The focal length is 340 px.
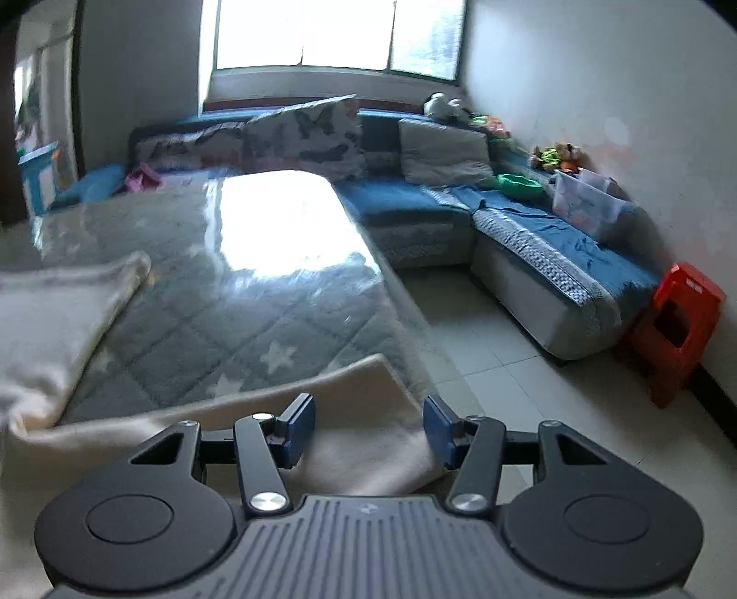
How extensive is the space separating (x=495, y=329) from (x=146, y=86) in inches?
87.45

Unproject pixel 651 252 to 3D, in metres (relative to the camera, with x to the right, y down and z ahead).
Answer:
(1.406, -0.331, 1.251)

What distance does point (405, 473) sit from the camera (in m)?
0.136

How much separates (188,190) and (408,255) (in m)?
1.158

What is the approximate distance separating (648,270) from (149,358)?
1771mm

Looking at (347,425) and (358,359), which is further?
(358,359)

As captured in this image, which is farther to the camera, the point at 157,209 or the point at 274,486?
the point at 157,209

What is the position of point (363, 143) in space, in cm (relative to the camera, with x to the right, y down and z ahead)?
(-3.3, -100.0, 177.6)

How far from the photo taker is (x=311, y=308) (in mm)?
244

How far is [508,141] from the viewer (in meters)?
1.948

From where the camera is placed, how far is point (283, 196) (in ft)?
1.437

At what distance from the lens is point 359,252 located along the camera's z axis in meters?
0.321

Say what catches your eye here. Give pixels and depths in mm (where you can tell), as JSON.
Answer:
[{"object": "tiled floor", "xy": [506, 368], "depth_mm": 1179}, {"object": "green bowl", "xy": [518, 184], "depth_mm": 1623}, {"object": "clear plastic box", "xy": [585, 202]}, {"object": "grey star-quilted cover", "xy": [221, 322], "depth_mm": 222}, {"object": "blue corner sofa", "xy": [529, 230], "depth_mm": 1313}, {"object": "red stool", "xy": [672, 318]}]

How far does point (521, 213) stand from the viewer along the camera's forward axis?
1.465 meters

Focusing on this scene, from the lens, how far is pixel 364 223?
54.16 inches

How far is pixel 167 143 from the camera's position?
1.353 meters

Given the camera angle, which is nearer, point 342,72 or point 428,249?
point 428,249

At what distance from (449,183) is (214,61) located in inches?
76.79
